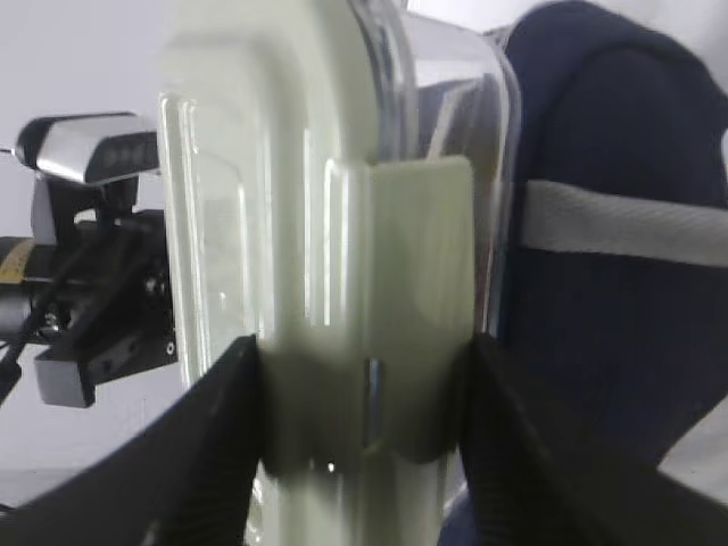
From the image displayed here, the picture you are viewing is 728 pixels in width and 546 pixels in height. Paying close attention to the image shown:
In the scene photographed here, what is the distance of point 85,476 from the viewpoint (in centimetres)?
7.0

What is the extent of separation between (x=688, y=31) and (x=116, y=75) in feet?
2.496

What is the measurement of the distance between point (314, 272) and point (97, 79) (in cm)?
88.1

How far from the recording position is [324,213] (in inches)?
3.56

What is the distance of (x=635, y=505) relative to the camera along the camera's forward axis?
0.203 feet

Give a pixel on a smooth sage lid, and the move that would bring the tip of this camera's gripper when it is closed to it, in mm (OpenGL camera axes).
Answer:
(308, 284), offset (-9, 20, 25)

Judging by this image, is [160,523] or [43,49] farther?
[43,49]

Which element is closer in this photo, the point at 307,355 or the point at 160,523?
the point at 160,523

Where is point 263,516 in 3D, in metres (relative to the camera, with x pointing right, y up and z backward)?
(-0.023, -0.058, -0.123)

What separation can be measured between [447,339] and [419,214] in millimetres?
24

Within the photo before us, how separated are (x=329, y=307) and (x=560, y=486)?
4.3 cm

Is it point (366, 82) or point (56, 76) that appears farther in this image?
point (56, 76)

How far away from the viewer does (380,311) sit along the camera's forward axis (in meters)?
0.090

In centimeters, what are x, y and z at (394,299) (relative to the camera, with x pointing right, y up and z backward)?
(0.4, -0.8, -9.0)

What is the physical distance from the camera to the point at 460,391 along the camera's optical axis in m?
0.106

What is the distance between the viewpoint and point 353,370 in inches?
3.64

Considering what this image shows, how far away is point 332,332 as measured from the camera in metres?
0.093

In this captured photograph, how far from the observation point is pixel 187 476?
0.069 m
